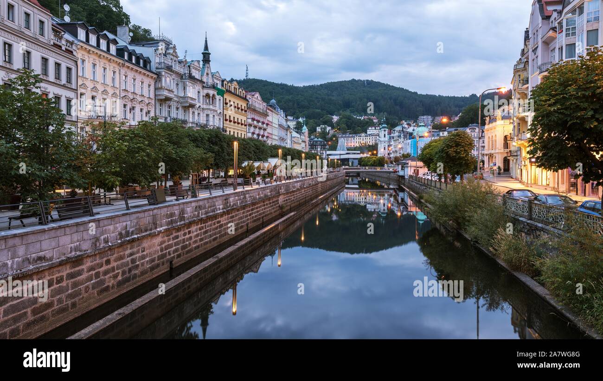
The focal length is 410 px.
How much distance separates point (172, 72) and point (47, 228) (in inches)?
1547

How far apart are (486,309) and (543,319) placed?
2209 millimetres

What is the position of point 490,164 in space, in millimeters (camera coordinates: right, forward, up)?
(35208, 75812, 4913)

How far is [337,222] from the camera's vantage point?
134 ft

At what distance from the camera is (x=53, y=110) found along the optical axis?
1449cm

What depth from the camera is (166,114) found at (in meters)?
46.8

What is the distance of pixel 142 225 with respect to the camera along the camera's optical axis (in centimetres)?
1608

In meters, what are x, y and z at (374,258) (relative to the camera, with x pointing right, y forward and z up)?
(4.51, 25.34, -4.21)

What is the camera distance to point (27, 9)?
27.3 meters

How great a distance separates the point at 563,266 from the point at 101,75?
3729 cm

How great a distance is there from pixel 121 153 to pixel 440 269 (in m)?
16.6

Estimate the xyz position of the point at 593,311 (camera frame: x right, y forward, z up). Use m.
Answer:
(7.41, 10.37, -3.06)

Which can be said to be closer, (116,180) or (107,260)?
(107,260)

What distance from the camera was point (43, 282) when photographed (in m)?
11.0

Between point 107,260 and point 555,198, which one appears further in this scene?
point 555,198

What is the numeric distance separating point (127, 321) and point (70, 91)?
87.3 ft

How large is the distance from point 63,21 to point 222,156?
61.2ft

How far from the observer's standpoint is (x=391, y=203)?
59406 mm

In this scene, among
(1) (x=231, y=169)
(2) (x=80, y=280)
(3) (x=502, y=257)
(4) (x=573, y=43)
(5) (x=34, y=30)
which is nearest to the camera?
(2) (x=80, y=280)

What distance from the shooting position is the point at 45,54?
95.5 ft

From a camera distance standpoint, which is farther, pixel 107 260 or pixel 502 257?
pixel 502 257

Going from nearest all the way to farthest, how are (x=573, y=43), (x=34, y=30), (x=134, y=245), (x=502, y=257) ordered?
(x=134, y=245)
(x=502, y=257)
(x=34, y=30)
(x=573, y=43)

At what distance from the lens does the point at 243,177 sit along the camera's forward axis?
47.6 meters
